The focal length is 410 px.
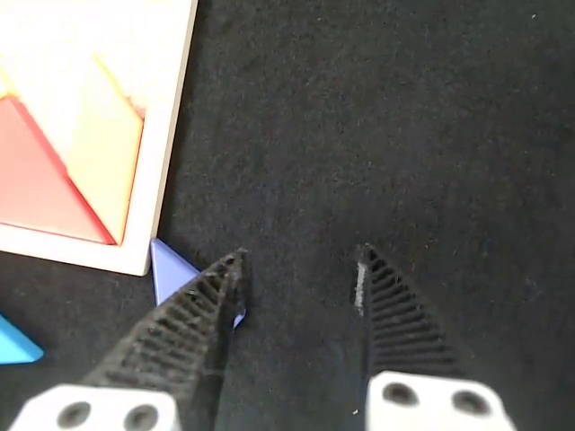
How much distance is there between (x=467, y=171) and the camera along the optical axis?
0.172 meters

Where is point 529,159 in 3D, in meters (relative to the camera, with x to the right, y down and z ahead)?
(0.104, -0.021, 0.173)

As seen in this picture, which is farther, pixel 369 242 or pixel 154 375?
pixel 369 242

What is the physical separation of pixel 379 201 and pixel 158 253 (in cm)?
9.2

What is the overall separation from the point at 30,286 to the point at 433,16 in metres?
0.200

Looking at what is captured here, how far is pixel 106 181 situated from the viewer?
16.1 centimetres

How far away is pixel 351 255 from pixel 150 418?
0.111m

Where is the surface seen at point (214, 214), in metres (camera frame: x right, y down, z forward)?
(-0.028, 0.002, 0.168)

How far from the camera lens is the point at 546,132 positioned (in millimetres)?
173

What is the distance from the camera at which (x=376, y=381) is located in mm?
78

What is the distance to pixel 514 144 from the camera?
173mm

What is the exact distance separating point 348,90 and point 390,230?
0.201 ft

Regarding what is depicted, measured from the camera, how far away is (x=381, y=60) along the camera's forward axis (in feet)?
0.562

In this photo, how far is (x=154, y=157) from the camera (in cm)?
16.3

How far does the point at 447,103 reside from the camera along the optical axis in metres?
0.172
